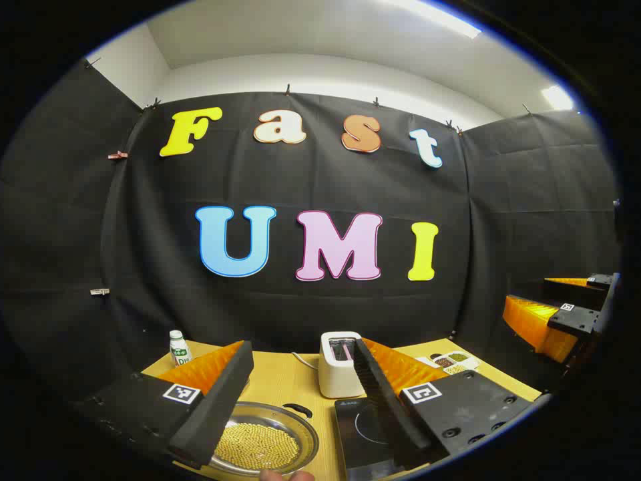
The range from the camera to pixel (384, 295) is 34.9 in.
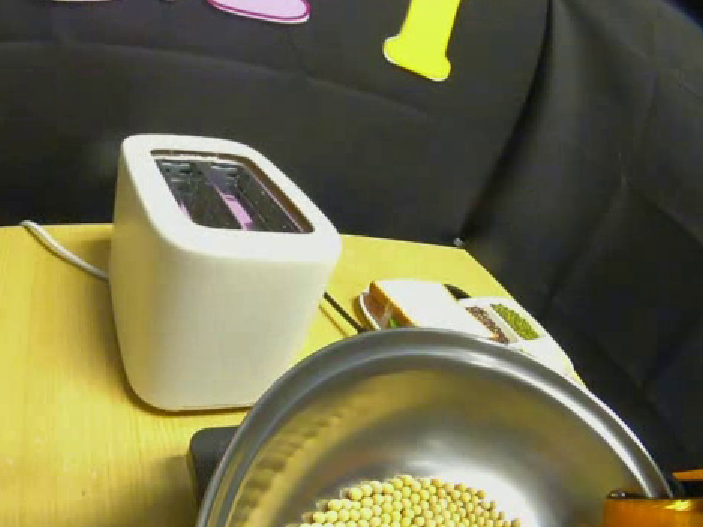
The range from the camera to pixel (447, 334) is 9.2 in.
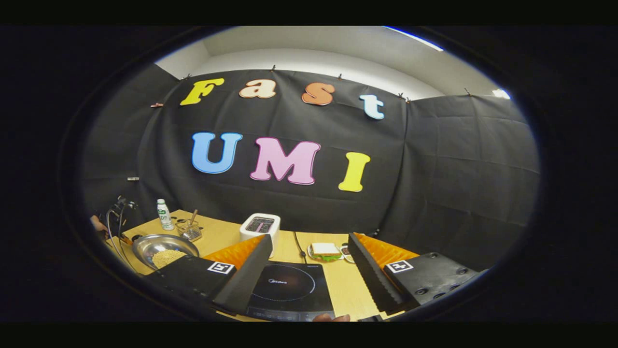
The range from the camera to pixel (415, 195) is 29.0 in.
